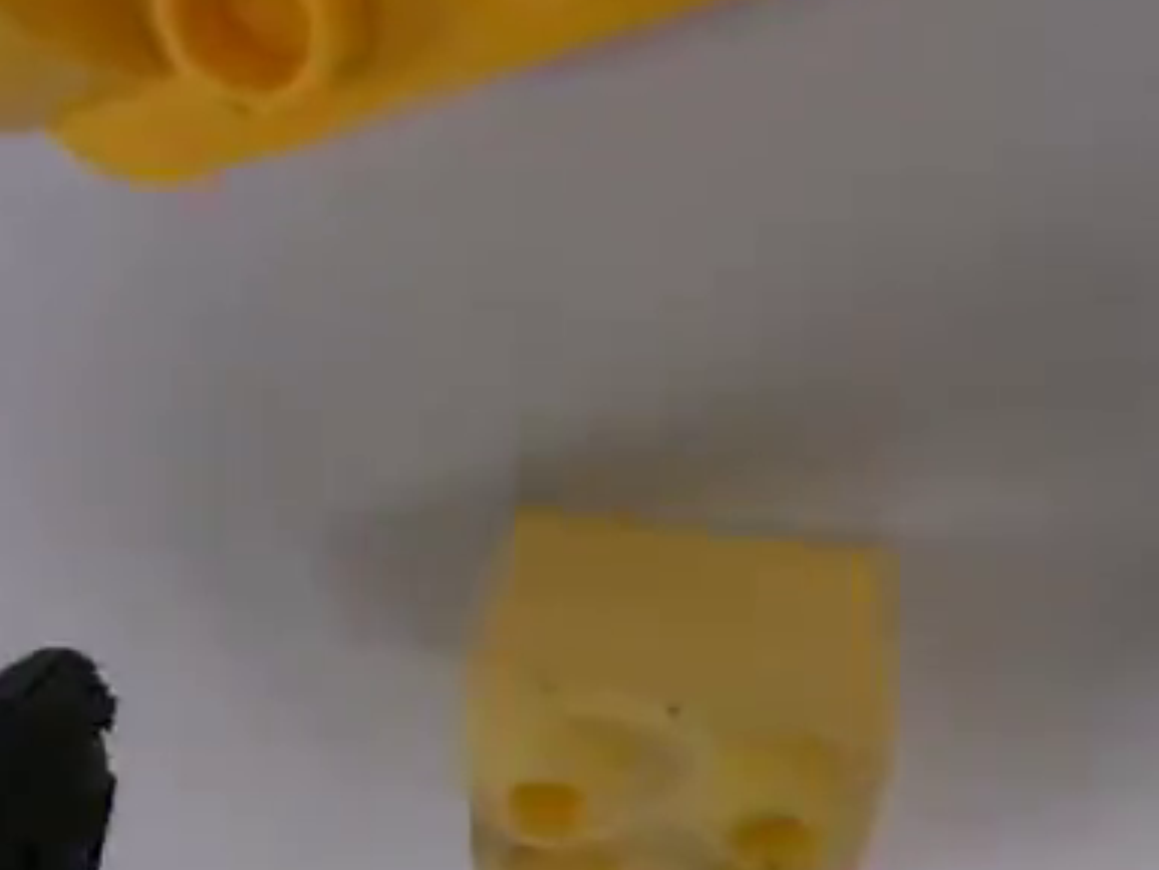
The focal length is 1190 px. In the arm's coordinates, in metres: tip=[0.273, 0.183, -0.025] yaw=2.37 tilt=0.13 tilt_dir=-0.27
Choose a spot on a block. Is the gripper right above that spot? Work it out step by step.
Block: pixel (684, 730)
Going straight down, the gripper lands at: (671, 712)
Offset right in the picture ≈ 0.002 m
Offset up in the picture ≈ 0.008 m
Picture right, in the arm's axes = (cos(yaw), sin(yaw)) = (cos(2.37), sin(2.37)) = (-0.717, 0.697)
Picture up, in the arm's axes = (-sin(yaw), cos(yaw)) = (-0.697, -0.717)
Move = offset right * picture right + offset up * picture up = 0.002 * (-0.717, 0.697) + 0.008 * (-0.697, -0.717) = (-0.007, -0.004) m
New position = tip + move = (0.273, 0.183) + (-0.007, -0.004) = (0.266, 0.179) m
Distance to move = sqrt((-0.007)^2 + (-0.004)^2) = 0.008 m
Lined up (within 0.02 m)? 0.008 < 0.02, so yes
